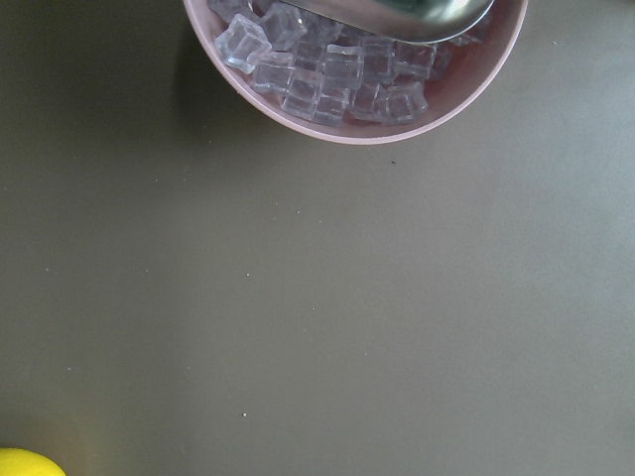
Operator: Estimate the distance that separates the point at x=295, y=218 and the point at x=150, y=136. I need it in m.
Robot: 0.123
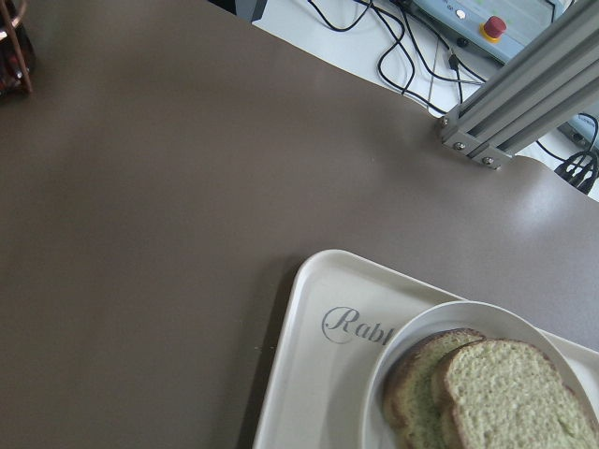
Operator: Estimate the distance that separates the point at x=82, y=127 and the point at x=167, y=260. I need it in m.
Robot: 0.106
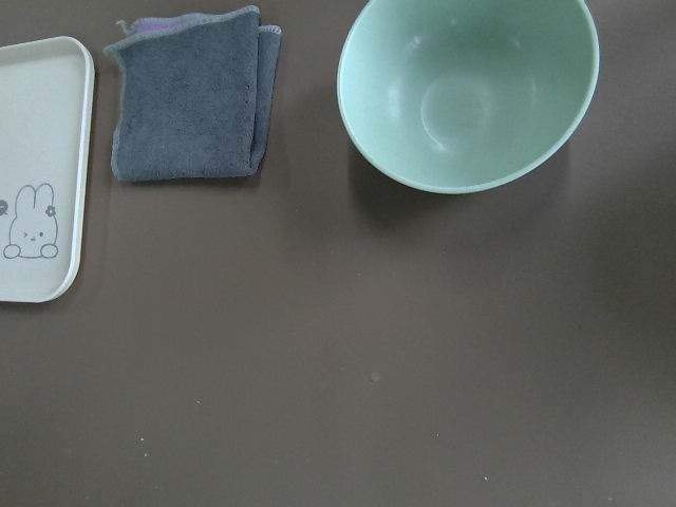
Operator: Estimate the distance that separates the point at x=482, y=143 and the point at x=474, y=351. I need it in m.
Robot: 0.127
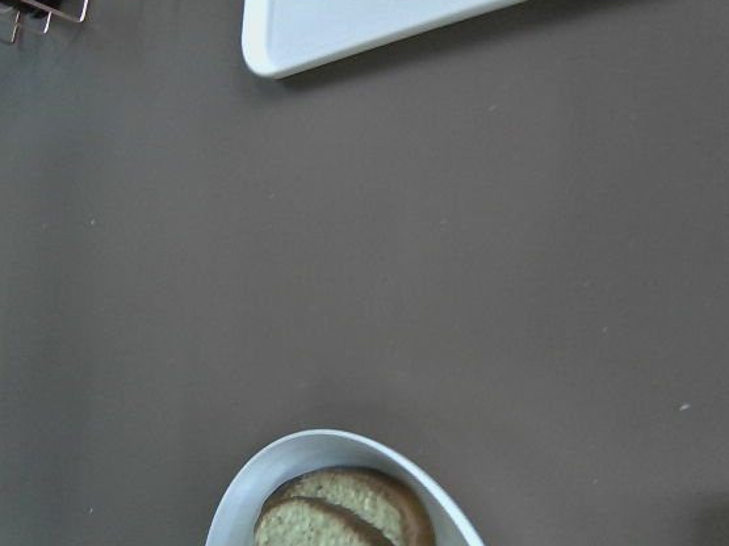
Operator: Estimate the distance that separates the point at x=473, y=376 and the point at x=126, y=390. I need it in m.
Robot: 0.301
